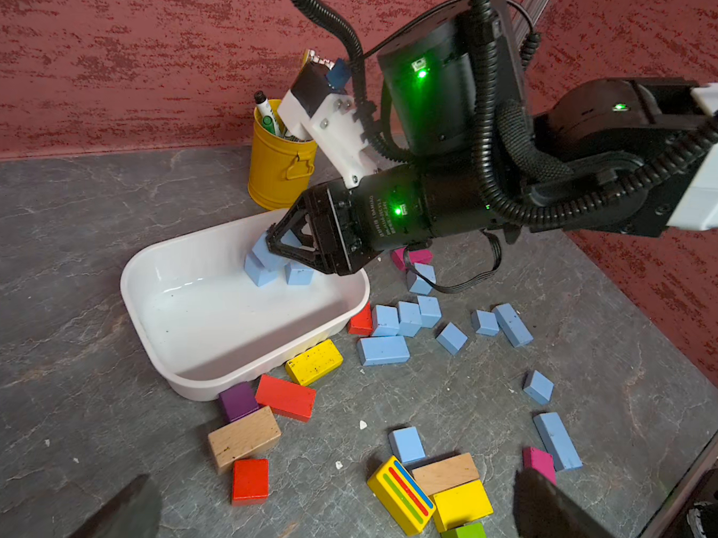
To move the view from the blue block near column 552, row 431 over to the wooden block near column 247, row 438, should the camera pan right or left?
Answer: left
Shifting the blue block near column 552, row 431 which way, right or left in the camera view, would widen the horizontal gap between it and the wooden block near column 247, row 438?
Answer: right
